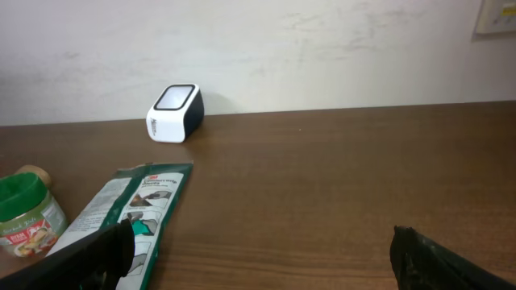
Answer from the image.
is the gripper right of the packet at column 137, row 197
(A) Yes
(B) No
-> A
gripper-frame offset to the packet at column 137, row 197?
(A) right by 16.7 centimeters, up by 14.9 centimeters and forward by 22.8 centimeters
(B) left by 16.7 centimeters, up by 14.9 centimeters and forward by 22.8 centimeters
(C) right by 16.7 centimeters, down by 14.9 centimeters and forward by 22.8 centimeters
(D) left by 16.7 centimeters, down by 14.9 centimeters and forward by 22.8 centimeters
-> D
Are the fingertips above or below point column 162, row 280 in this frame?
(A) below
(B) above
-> B
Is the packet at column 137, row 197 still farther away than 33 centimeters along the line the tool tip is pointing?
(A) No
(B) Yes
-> A
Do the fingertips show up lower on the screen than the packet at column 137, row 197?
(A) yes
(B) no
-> A
